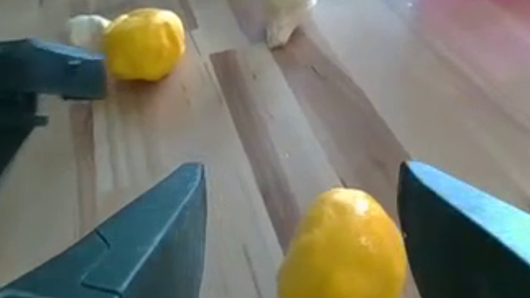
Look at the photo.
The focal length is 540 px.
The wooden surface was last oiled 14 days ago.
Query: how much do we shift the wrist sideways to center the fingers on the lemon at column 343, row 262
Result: right by 2.1 cm
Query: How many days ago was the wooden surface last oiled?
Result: 14 days ago.
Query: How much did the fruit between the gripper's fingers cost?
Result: The photo can't tell me that.
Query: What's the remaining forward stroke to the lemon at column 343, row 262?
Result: 7.4 cm
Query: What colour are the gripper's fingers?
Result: The gripper's fingers are a dark blue-green.
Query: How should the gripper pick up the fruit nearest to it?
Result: Close the fingers gently around its sides so it is held firmly without being squashed.
